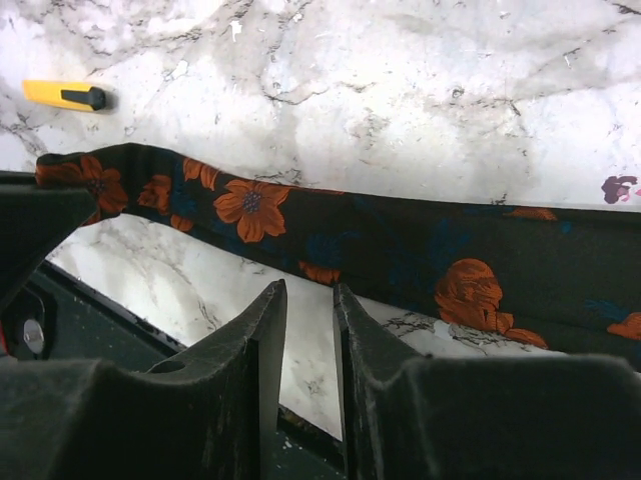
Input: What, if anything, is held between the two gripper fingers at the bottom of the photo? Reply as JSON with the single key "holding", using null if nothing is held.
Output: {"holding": null}
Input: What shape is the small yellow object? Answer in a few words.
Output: A narrow, elongated rectangle
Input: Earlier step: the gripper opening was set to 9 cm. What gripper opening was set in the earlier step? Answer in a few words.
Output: 9 cm
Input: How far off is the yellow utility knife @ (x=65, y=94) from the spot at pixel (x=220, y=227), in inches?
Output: About 5.8 inches.
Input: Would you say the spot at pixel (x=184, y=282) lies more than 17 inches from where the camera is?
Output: Nope.
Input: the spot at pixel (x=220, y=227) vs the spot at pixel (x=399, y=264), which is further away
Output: The spot at pixel (x=220, y=227).
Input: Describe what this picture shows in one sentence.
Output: A long strip of dark floral fabric lies across a white marble-patterned surface, with a small yellow and black object near the top left and black gripper fingers at the bottom.
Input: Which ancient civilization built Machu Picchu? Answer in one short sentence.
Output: The Inca built Machu Picchu.
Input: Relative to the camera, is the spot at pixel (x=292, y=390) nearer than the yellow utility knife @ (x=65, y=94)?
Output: Yep.
